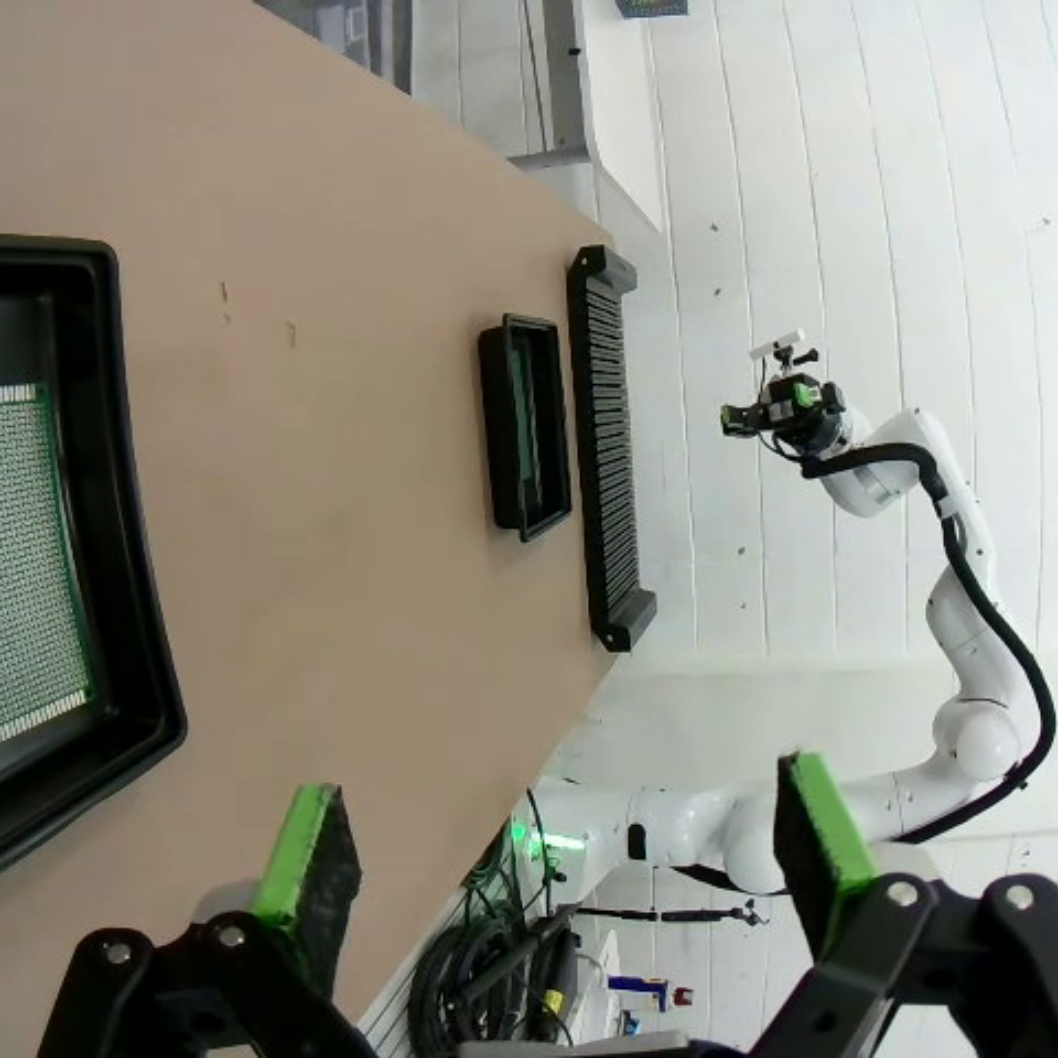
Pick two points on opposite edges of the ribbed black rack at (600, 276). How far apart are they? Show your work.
True size ≈ 46.9 cm
Edge pixels: (599, 248), (624, 650)
Size in pixels = √((624 - 599)² + (650 - 248)²) = 403 px
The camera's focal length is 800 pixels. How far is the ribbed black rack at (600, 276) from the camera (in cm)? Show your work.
Depth = focal length × true size / size in pixels = 800 × 46.9 / 403 = 93.1 cm
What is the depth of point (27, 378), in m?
0.230
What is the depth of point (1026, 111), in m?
1.674
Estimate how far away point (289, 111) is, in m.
0.373
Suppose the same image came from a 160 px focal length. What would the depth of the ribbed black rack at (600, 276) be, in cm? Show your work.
Depth = focal length × true size / size in pixels = 160 × 46.9 / 403 = 18.6 cm
